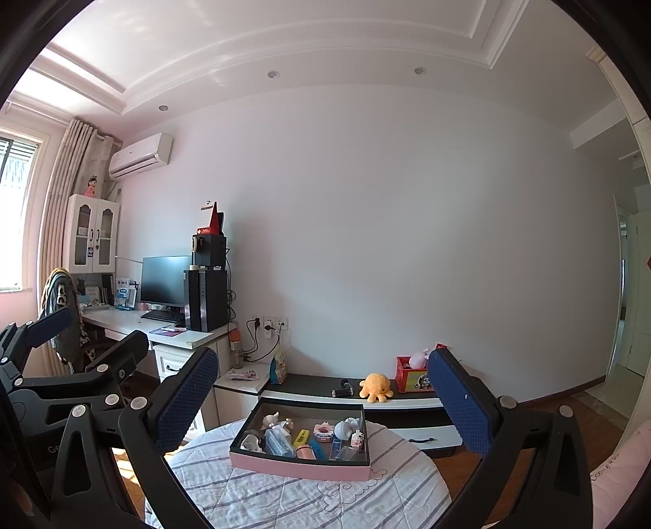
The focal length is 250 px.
Quick one: depth of the low cabinet at (309,387)? Answer in metres.
Answer: 1.43 m.
Find the depth of the yellow block at (301,438). Answer in metres.
Answer: 0.51 m.
Which has the larger distance to the camera, point (374,347) or the shallow rectangular pink box at (301,468)?
Answer: Point (374,347).
Now find how far the yellow block at (301,438) is from the shallow rectangular pink box at (301,468). Answer in metres.
Answer: 0.12 m.
farther from camera: point (453,400) than point (242,217)? Reply YES or NO.
Answer: NO.
Calculate the distance from point (164,241) to the low cabinet at (309,387). Answer in metres.
Answer: 1.61 m.
closest to cam between point (301,356) and point (498,408)?
Answer: Point (498,408).
Depth of point (164,241) from the viewer? Answer in metres.
Answer: 1.78 m.
